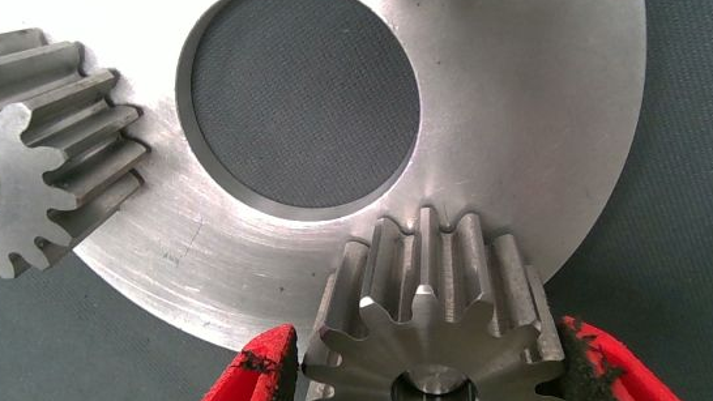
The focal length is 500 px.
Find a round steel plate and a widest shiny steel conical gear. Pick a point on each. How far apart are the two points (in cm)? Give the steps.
Round steel plate: at (521, 38), depth ≈ 9.4 cm
Widest shiny steel conical gear: at (47, 160), depth ≈ 8.2 cm
Gap in the image plane ≈ 8.5 cm
Depth gap = 9.4 − 8.2 = 1.2 cm
Distance = √(gap in the image plane² + depth gap²) = √(8.5² + 1.2²) = 8.6 cm
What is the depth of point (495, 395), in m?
0.088
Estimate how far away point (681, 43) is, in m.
0.100
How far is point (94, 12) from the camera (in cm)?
9.6
